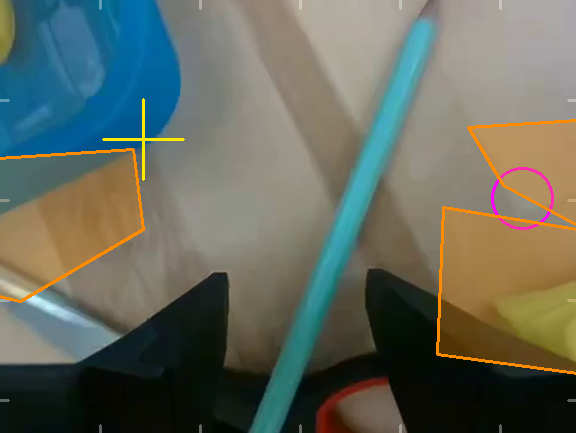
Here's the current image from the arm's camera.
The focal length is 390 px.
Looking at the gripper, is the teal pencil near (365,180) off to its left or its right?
Right
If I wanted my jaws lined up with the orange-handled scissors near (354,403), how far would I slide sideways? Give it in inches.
0.7 inches right
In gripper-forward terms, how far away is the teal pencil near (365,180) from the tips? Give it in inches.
0.5 inches
